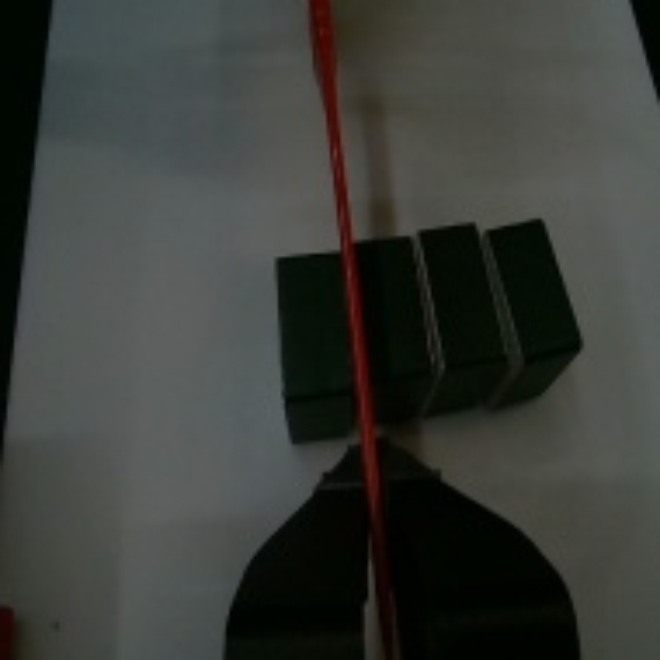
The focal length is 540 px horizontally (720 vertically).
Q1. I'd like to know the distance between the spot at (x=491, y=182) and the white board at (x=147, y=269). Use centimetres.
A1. Around 11.9 cm.

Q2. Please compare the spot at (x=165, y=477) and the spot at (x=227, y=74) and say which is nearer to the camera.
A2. The spot at (x=165, y=477) sits closer.

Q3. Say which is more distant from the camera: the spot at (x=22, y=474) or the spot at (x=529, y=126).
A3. That would be the spot at (x=529, y=126).

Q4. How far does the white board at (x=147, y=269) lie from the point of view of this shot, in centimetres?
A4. Looks like 17.9 cm.

